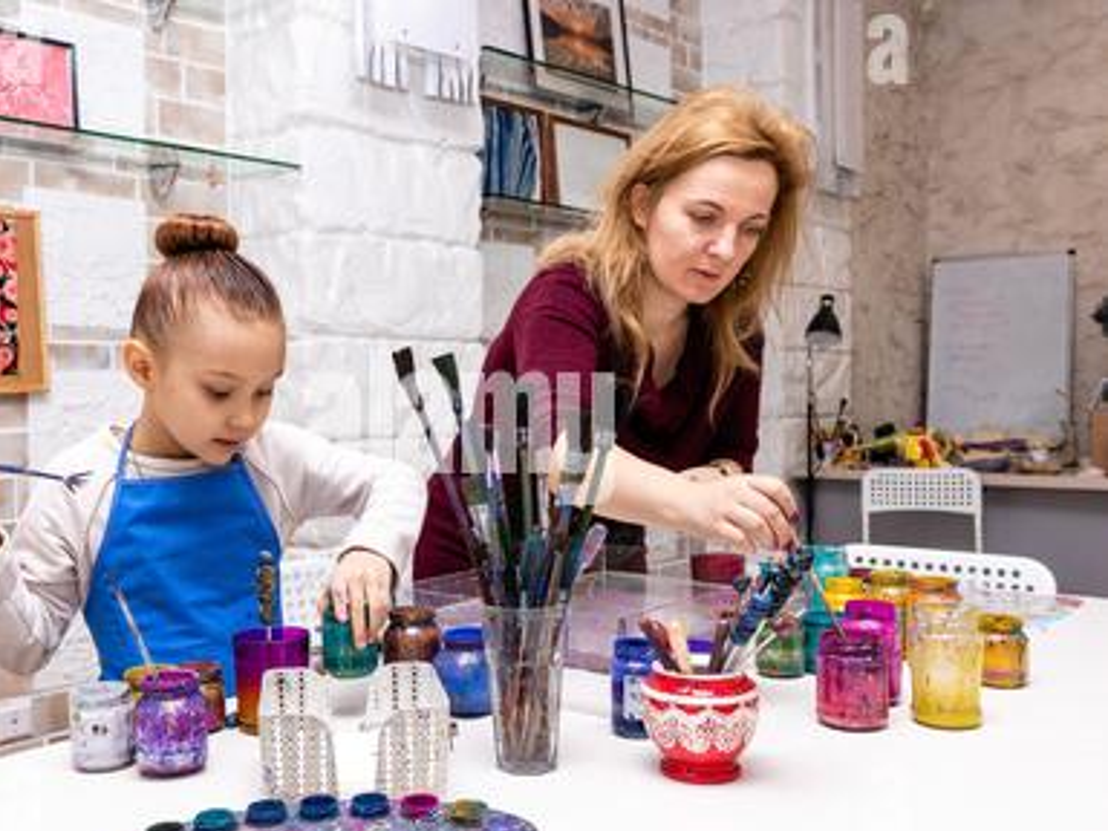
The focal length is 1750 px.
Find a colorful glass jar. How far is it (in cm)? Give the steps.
Pixel: (944, 665)
Endpoints: (939, 604), (950, 725)
Span in the image = sqrt((950 - 939)^2 + (725 - 604)^2) = 121 px
True span ≈ 10.3 cm
Depth = focal length * true span / span in the image = 1750 * 10.3 / 121 = 149.0 cm
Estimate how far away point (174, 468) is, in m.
1.807
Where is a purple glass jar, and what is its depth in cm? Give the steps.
Pixel: (171, 725)
Endpoints: (168, 774), (174, 670)
Span in the image = sqrt((174 - 168)^2 + (774 - 670)^2) = 104 px
True span ≈ 8.1 cm
Depth = focal length * true span / span in the image = 1750 * 8.1 / 104 = 136.3 cm
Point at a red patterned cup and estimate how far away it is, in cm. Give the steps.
Pixel: (699, 722)
Endpoints: (656, 665), (737, 777)
Span in the image = sqrt((737 - 656)^2 + (777 - 665)^2) = 138 px
True span ≈ 10.6 cm
Depth = focal length * true span / span in the image = 1750 * 10.6 / 138 = 134.4 cm
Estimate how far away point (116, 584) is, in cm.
176.0
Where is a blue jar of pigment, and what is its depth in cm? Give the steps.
Pixel: (630, 685)
Endpoints: (627, 737), (633, 636)
Span in the image = sqrt((633 - 627)^2 + (737 - 636)^2) = 101 px
True span ≈ 8.4 cm
Depth = focal length * true span / span in the image = 1750 * 8.4 / 101 = 145.5 cm
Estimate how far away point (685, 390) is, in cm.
207.9
